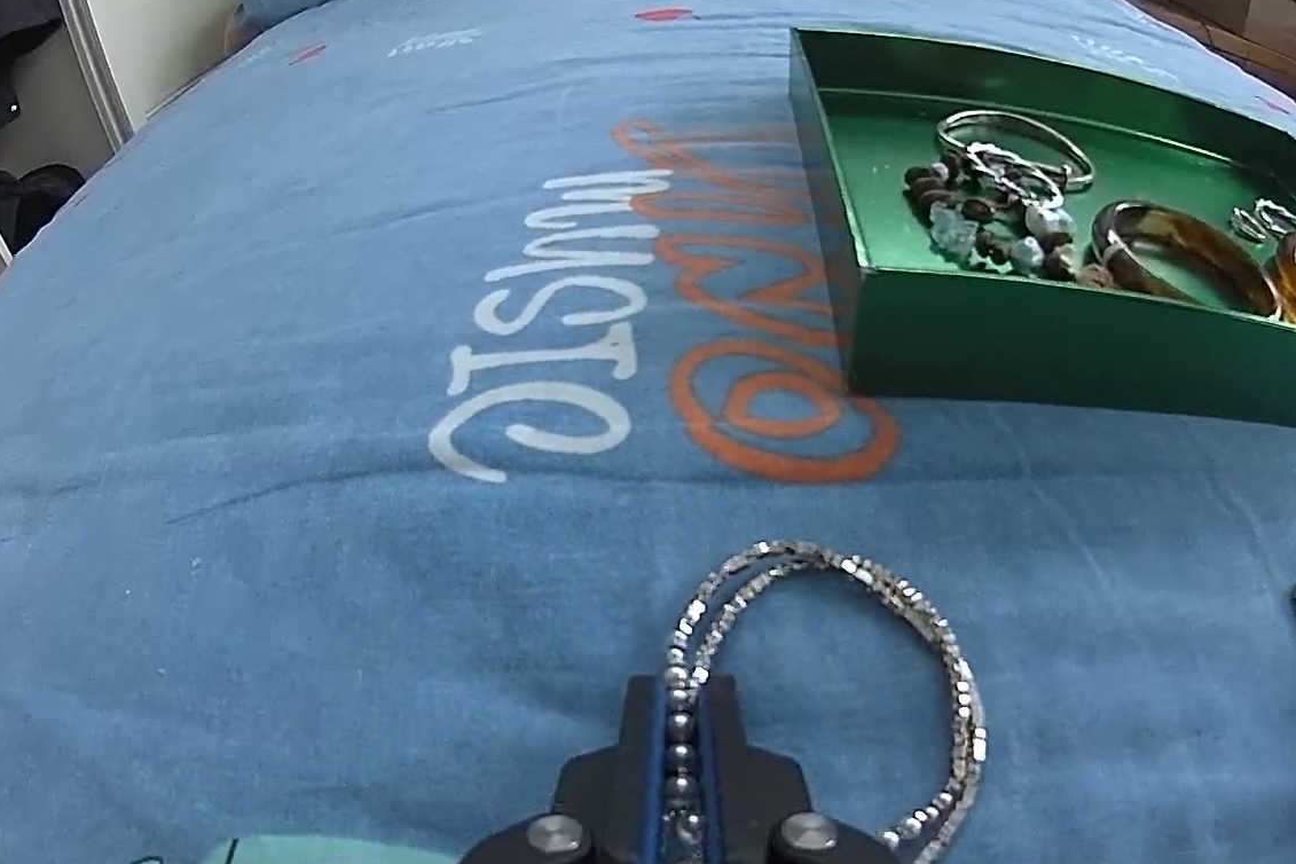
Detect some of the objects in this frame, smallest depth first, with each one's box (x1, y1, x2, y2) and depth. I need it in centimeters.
brown bangle: [1091, 202, 1281, 317]; 19.7 cm
beaded bracelet: [904, 143, 1077, 280]; 20.0 cm
silver bangle: [935, 109, 1095, 194]; 25.7 cm

